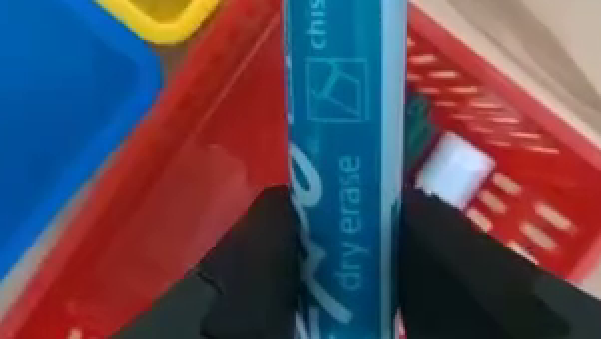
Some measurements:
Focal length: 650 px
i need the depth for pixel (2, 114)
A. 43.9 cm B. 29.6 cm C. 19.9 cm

C

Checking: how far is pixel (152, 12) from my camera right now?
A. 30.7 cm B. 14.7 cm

B

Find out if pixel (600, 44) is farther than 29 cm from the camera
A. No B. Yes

A

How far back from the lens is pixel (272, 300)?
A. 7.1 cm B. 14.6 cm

A

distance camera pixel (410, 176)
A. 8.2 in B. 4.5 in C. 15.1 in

A

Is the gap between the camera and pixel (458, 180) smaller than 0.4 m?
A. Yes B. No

A

